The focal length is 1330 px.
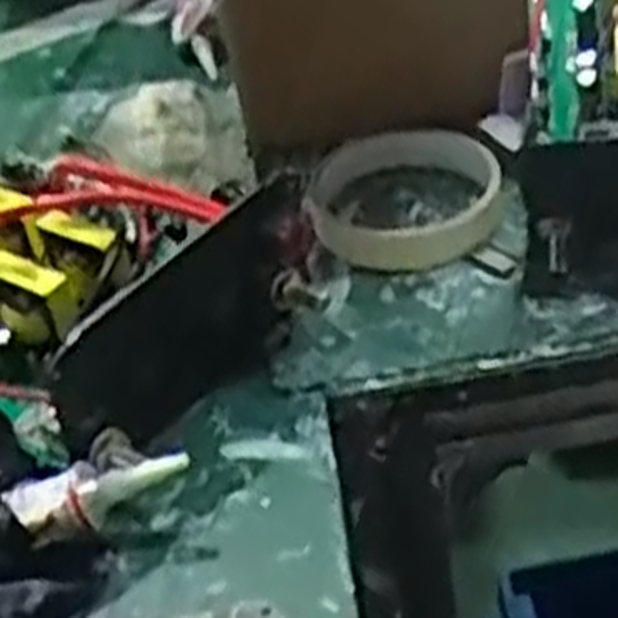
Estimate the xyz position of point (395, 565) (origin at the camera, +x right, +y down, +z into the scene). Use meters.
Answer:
(0.039, 0.114, 0.593)

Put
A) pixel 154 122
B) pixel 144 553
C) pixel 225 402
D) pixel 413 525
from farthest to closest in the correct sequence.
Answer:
pixel 154 122
pixel 413 525
pixel 225 402
pixel 144 553

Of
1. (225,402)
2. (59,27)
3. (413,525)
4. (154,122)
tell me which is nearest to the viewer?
(225,402)

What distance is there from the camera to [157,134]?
694 millimetres

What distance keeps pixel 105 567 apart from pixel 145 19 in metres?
0.40

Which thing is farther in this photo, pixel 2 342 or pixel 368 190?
pixel 368 190

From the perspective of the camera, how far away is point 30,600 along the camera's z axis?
0.44 meters

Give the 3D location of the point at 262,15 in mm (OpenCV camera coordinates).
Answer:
(-22, -138, 628)

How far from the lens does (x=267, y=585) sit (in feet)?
1.48

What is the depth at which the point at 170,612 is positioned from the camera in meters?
0.45

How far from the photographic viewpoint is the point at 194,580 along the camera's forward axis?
1.496 feet

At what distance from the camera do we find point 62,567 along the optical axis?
0.46m

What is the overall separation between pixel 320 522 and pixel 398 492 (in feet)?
0.34

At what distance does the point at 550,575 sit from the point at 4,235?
23.68 inches

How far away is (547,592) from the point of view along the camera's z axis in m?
1.02

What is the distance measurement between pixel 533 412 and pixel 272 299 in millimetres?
115

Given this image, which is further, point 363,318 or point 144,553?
point 363,318

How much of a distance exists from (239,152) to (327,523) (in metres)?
0.26

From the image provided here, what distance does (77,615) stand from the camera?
45.1cm

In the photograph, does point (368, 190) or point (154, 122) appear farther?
point (154, 122)

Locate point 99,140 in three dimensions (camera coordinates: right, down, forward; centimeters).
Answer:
(-10.8, -8.6, 69.1)

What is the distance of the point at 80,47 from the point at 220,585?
40.8cm

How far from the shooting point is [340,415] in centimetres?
52.8
